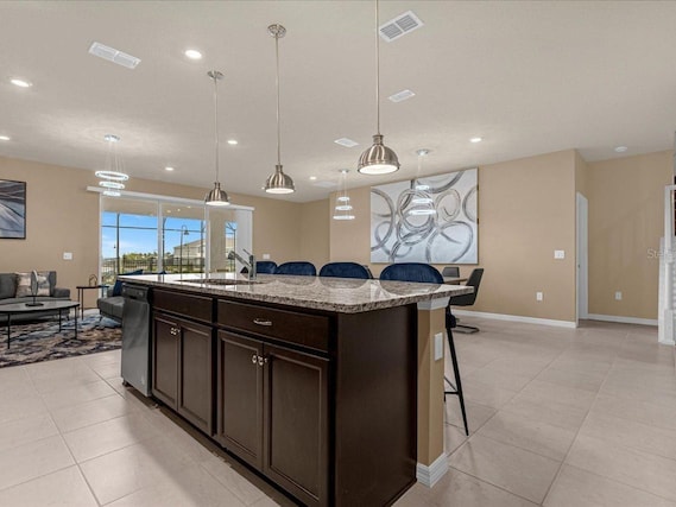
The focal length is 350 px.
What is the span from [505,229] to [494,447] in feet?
15.7

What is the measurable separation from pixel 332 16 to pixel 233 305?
2089 mm

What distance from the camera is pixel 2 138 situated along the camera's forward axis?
15.3 ft

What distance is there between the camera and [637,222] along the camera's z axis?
19.0 ft

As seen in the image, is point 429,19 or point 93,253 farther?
point 93,253

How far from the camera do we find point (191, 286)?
1984 mm

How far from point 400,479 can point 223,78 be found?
340cm

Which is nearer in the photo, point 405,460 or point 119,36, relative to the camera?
point 405,460

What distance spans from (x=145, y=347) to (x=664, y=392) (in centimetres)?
398

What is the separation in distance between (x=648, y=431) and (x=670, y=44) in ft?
9.38

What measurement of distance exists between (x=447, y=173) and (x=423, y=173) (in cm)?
44

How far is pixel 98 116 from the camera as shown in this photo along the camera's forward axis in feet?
13.2

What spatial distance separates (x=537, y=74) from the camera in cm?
324

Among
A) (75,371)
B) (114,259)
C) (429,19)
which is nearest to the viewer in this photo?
(429,19)

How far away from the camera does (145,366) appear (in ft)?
8.09

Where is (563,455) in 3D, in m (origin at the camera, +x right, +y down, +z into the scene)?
(1.21, 1.09, 1.95)

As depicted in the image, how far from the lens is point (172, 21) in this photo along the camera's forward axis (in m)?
2.44

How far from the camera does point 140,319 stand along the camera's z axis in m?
2.55

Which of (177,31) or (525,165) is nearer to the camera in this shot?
(177,31)

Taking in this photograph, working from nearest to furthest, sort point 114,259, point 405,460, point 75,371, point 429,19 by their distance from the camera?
point 405,460 < point 429,19 < point 75,371 < point 114,259

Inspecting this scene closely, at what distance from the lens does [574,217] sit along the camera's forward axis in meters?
5.42

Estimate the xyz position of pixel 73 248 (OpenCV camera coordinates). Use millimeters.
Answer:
(-4857, -86, 6202)

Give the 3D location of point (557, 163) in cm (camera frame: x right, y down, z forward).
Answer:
(339, -140, 558)
